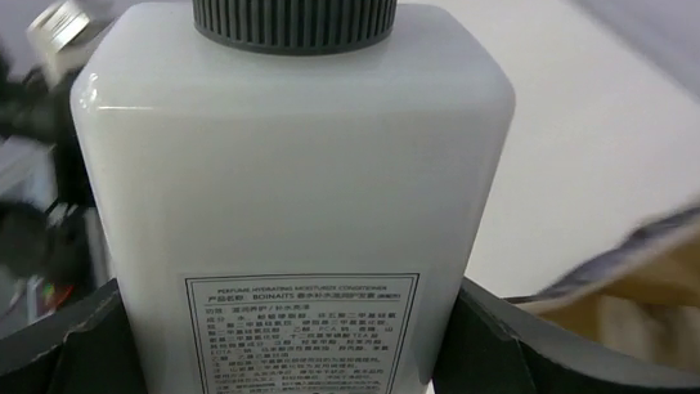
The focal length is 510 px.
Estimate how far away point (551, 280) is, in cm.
48.4
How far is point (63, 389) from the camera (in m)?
0.080
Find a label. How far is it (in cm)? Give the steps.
Location: (299, 350)
Opposite edges: (200, 367), (398, 358)
Span in the image = sqrt((398 - 200)^2 + (367 - 358)^2) = 198 px
True span ≈ 4.2 cm
Depth = focal length * true span / span in the image = 510 * 4.2 / 198 = 10.8 cm
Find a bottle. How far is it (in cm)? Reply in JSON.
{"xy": [292, 159], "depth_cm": 8.0}
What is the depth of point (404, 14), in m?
0.097
